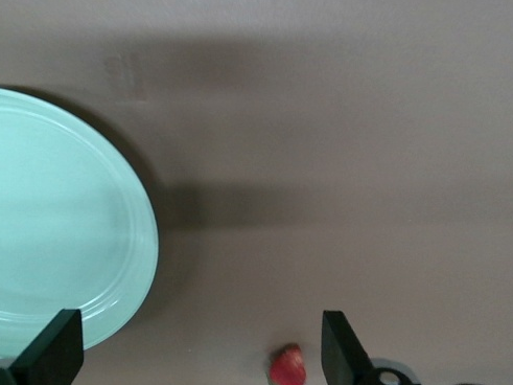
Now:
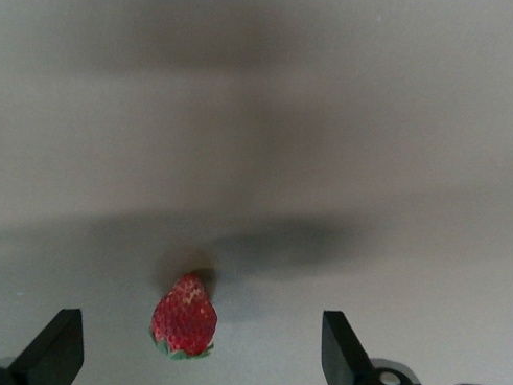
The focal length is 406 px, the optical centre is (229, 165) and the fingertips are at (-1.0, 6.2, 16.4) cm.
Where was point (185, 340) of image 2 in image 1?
out of view
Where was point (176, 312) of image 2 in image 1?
[286, 370]
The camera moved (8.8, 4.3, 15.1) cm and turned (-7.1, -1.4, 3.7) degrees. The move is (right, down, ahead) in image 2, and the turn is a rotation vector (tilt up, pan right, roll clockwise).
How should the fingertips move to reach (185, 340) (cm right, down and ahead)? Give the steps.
In image 1: out of view, so can't triangulate
Depth by eye: about 17.3 cm
Right of the camera = (x - centre x) * depth / focal length = (185 - 229) * 17.3 / 406 = -1.9 cm
Down from the camera = (y - centre y) * depth / focal length = (340 - 165) * 17.3 / 406 = 7.5 cm
From the fingertips = (right, down, depth) - fingertips = (-1.9, 7.5, 17.3) - (-1.0, 6.2, 16.4) = (-0.9, 1.3, 0.9) cm
Would closing now pinch that exact spot? maybe
